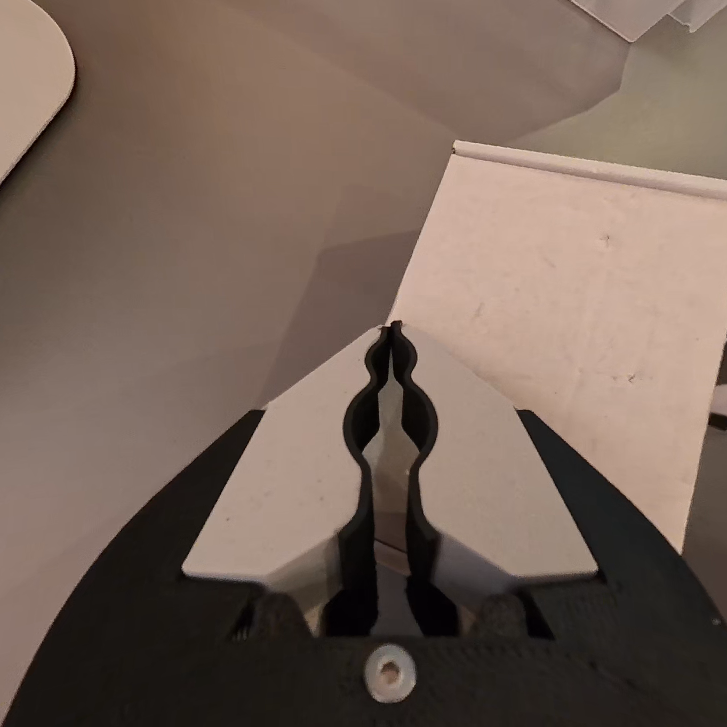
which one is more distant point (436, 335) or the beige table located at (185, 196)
The beige table located at (185, 196)

